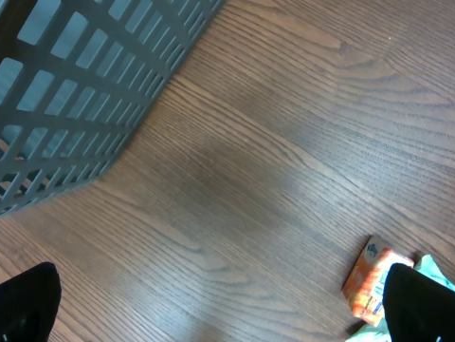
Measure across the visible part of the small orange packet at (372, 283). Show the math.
Real span ≈ 7.4 cm
Edge pixels: (354, 316), (392, 250)
Span in the image = √((392 - 354)² + (316 - 250)²) = 76 px
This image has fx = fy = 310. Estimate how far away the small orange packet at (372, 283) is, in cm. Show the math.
Distance from the camera = focal length × real span / span in the image = 310 × 7.4 / 76 = 30.2 cm
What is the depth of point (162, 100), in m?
0.376
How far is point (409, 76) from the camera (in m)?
0.327
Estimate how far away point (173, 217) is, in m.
0.379
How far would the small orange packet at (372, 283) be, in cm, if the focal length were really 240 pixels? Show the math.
Distance from the camera = focal length × real span / span in the image = 240 × 7.4 / 76 = 23.4 cm
